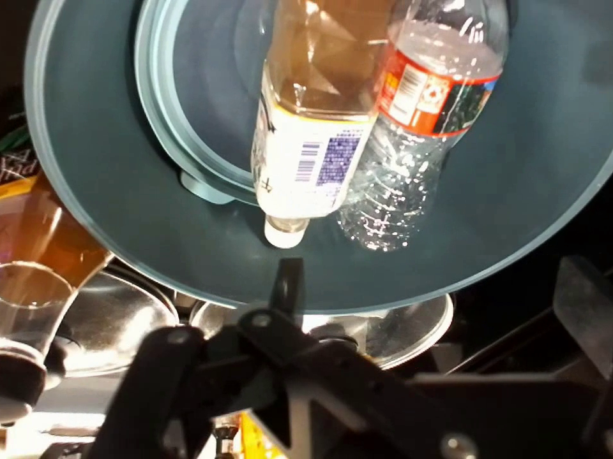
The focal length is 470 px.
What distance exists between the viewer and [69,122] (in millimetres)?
239

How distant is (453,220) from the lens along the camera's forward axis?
32.8 cm

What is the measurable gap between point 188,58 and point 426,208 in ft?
0.607

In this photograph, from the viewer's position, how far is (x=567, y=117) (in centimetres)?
27.3

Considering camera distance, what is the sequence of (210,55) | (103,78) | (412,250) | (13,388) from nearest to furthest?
(13,388) → (103,78) → (210,55) → (412,250)

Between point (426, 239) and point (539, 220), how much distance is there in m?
0.079

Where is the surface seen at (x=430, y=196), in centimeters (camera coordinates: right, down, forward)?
(8.7, -2.4, 32.4)

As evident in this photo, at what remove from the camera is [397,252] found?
34.3cm

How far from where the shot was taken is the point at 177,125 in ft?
1.006

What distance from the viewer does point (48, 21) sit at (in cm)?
19.3

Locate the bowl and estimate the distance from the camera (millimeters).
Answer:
(547, 140), 286 millimeters

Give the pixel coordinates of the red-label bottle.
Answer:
(429, 95)

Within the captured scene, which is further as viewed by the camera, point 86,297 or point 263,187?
point 86,297

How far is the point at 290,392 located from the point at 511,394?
4.4 cm

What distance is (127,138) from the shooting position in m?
0.292

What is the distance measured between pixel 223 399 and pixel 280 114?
15.4 cm

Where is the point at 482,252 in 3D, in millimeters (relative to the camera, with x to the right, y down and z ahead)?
(120, 15, 309)

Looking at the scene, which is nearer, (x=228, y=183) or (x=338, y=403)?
(x=338, y=403)

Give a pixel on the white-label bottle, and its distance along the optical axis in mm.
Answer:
(311, 140), 245 mm

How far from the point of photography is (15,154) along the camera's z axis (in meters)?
0.278
